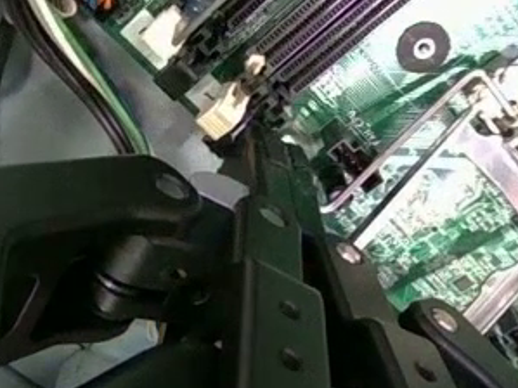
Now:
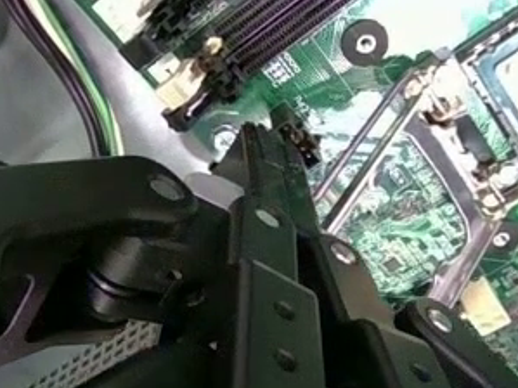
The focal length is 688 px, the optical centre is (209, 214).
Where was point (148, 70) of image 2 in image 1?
[186, 96]
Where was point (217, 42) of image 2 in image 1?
[259, 60]
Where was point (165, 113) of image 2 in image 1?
[207, 140]
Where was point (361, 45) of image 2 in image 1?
[418, 51]
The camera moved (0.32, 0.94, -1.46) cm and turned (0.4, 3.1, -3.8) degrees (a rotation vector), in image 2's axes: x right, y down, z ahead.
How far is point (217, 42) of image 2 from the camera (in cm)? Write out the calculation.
In image 1: (259, 60)
Lens distortion: small
With the camera's turn undone = (259, 60) rotated by (-0.4, -3.1, 3.8) degrees = (232, 68)
Parallax in y = 68 - 42 = 26 px
Pixels from centre = 68 - 214 = -146 px
Depth = (focal length · move down - pixels from centre · move ahead) / parallax = (688 · 0.94 - (-146) · (-1.46)) / 26 = (646.72 - 213.16) / 26 = 433.56 / 26 = 16.7 cm
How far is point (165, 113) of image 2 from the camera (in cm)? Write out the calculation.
In image 1: (207, 140)
Lens distortion: small
With the camera's turn undone = (207, 140) rotated by (-0.4, -3.1, 3.8) degrees = (175, 144)
Parallax in y = 144 - 113 = 31 px
Pixels from centre = 144 - 214 = -70 px
Depth = (focal length · move down - pixels from centre · move ahead) / parallax = (688 · 0.94 - (-70) · (-1.46)) / 31 = (646.72 - 102.2) / 31 = 544.52 / 31 = 17.6 cm
